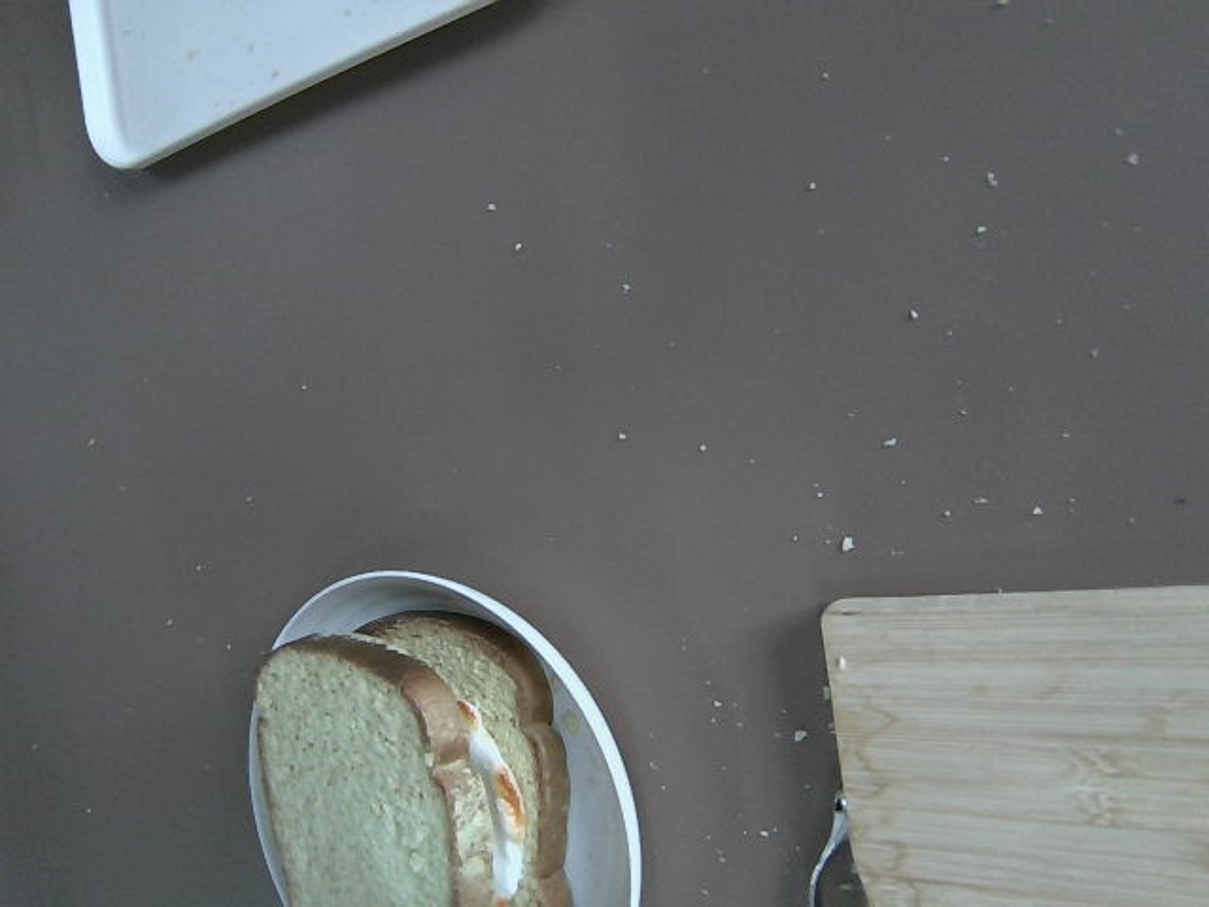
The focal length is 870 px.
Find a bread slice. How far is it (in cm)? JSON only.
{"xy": [488, 669], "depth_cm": 34.0}
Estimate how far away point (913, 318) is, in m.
0.274
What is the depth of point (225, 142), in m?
0.420
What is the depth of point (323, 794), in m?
0.339
